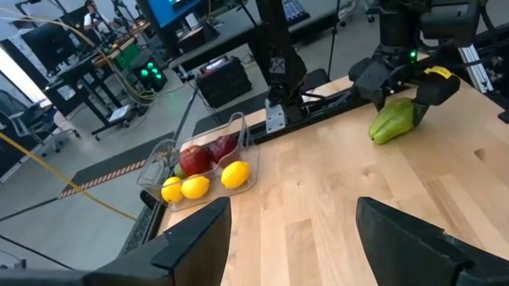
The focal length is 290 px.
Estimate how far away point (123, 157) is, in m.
3.422
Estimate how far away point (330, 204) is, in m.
0.509
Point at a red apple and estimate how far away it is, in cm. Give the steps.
Pixel: (193, 159)
Opposite edges: (180, 165), (208, 155)
Span in pixels = √((208 - 180)² + (165 - 155)²) = 30 px
Actual span ≈ 7.0 cm
Depth = focal length × actual span / span in pixels = 290 × 7.0 / 30 = 67.7 cm
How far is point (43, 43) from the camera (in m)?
3.558
